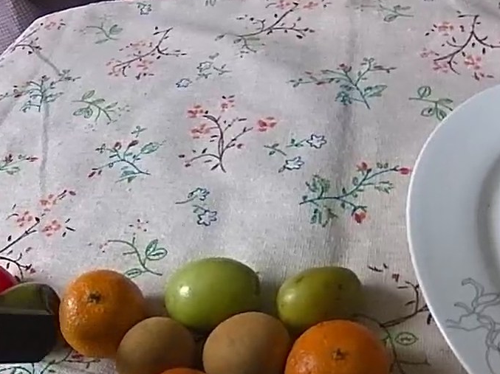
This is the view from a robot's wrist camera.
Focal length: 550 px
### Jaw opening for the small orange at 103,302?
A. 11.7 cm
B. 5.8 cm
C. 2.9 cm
C

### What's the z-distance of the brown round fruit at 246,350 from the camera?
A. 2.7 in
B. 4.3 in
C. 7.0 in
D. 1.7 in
C

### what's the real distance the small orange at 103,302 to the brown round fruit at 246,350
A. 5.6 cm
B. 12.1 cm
A

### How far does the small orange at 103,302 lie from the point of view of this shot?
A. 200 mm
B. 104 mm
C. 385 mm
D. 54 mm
A

